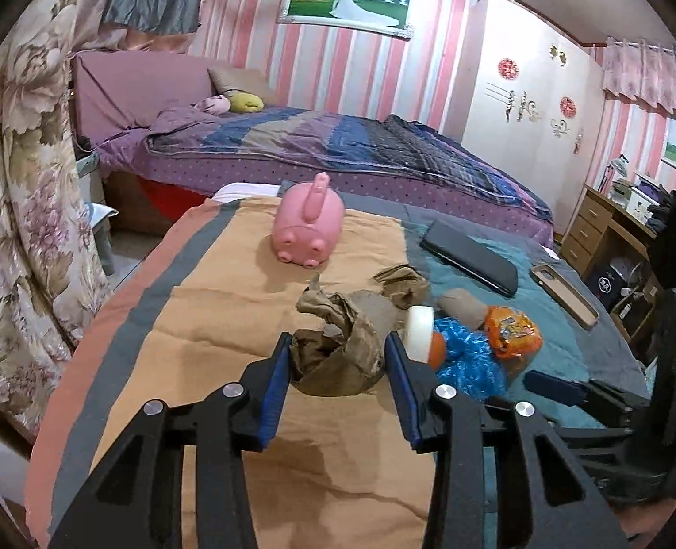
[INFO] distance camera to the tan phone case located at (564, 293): 33.5 cm
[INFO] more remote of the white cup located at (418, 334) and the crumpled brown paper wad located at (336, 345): the white cup
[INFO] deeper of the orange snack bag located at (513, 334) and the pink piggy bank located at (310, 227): the pink piggy bank
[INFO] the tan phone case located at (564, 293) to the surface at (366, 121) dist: 185.8 cm
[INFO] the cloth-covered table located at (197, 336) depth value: 18.8 cm
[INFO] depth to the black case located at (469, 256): 34.2 cm
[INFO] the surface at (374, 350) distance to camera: 10.8 cm
